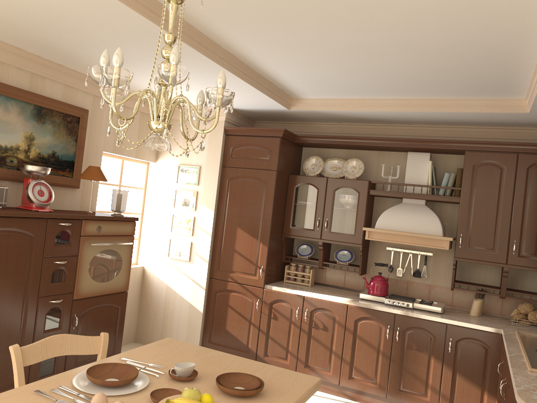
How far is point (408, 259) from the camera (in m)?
4.38
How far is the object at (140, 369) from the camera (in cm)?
204.4
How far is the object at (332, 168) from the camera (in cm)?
463.6
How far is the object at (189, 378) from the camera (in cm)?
201.6
